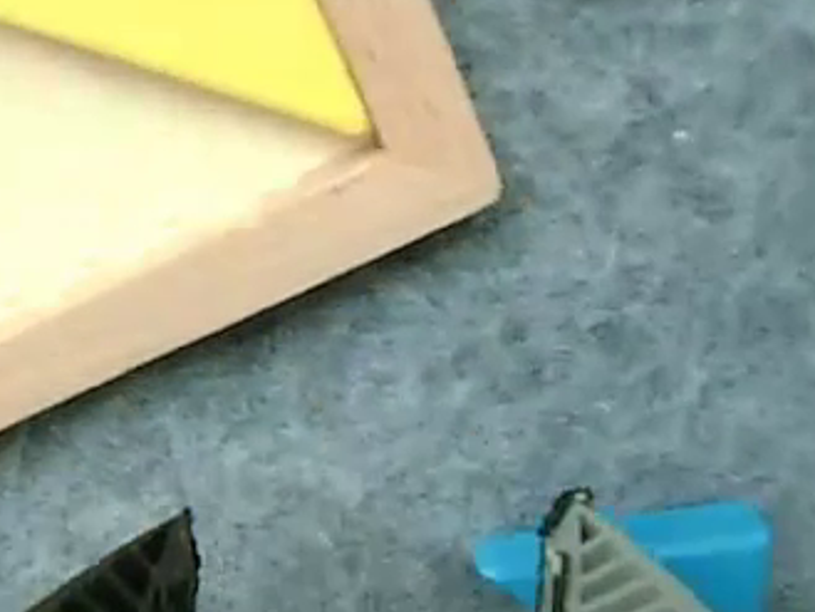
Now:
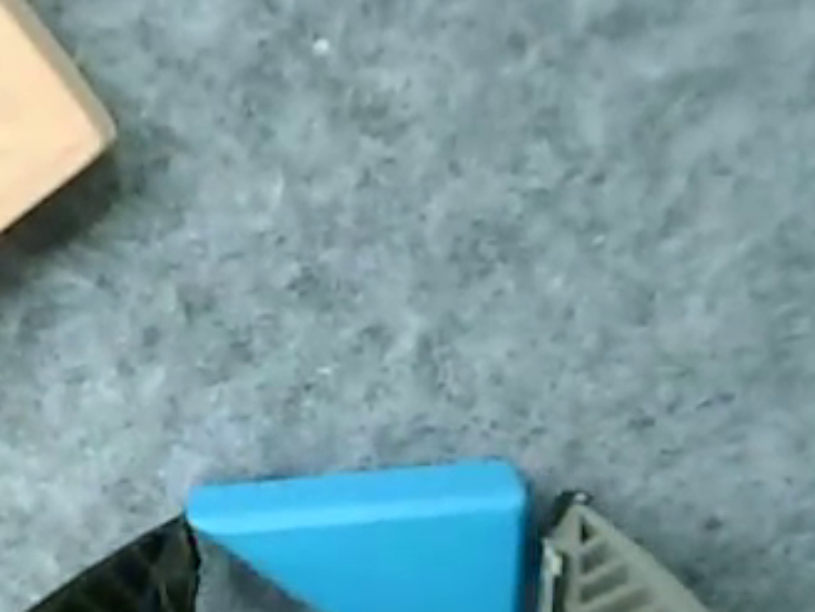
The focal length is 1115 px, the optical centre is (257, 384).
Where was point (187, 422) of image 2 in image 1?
[468, 431]
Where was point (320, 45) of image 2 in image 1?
[680, 135]
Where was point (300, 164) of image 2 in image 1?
[633, 230]
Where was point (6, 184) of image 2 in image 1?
[407, 216]
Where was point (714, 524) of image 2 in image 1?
out of view
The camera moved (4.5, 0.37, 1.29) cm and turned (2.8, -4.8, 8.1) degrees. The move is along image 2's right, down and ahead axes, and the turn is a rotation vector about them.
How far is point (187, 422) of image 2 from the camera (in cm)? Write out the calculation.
Match in image 1: (468, 431)
Lens distortion: small
With the camera's turn undone = (468, 431) rotated by (-2.8, 4.8, -8.1) degrees = (576, 449)
Disparity in x = 576 - 187 = 389 px
Pixels from centre = 576 - 257 = 319 px
Depth = (focal length * move right - pixels from centre * move ahead) / disparity = (1115 * 4.5 - 319 * 1.29) / 389 = (5017.5 - 411.51) / 389 = 4605.99 / 389 = 11.8 cm
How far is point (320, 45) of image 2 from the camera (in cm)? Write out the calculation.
Match in image 1: (680, 135)
Lens distortion: small
With the camera's turn undone = (680, 135) rotated by (-2.8, 4.8, -8.1) degrees = (748, 119)
Disparity in x = 748 - 320 = 428 px
Pixels from centre = 748 - 257 = 491 px
Depth = (focal length * move right - pixels from centre * move ahead) / disparity = (1115 * 4.5 - 491 * 1.29) / 428 = (5017.5 - 633.39) / 428 = 4384.11 / 428 = 10.2 cm
